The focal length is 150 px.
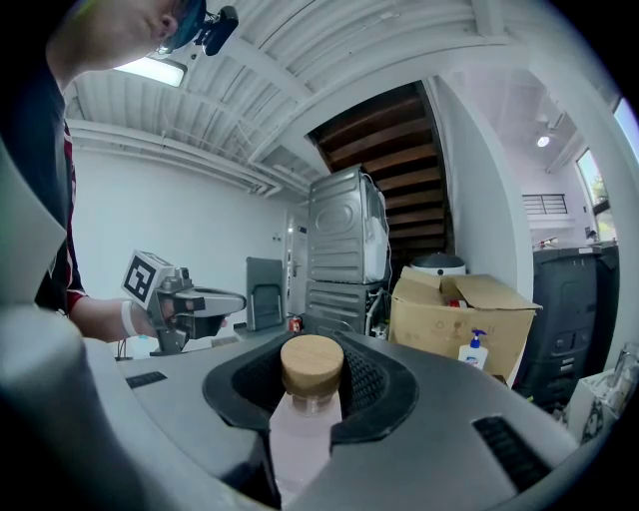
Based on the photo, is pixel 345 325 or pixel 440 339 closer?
pixel 440 339

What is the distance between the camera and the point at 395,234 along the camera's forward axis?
223.7cm

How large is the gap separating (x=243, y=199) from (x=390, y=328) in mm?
2526

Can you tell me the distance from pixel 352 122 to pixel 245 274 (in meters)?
2.40

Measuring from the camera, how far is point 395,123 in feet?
3.76

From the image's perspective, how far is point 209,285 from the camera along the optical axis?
1.73 meters

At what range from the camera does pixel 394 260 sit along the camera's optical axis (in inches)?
95.72

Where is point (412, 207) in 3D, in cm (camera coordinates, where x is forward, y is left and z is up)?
(183.1, -128.7, 66.3)

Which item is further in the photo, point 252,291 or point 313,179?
point 313,179

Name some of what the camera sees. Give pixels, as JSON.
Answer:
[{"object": "pale pink bottle", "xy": [303, 428]}, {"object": "round wooden cap", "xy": [312, 362]}]

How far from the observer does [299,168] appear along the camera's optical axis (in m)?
2.12

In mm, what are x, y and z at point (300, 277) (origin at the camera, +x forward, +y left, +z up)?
(2941, 380, -450)

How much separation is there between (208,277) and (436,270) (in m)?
2.56

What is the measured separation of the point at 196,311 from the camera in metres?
0.17

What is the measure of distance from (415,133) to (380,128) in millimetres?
365

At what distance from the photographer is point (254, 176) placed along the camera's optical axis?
76.81 inches

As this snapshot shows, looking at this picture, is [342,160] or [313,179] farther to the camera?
[313,179]

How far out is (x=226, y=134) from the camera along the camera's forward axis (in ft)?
4.64
